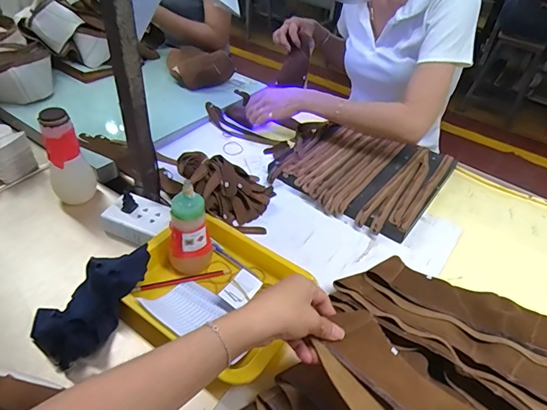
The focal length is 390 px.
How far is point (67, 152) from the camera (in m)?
0.63
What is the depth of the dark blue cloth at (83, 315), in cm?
53.4
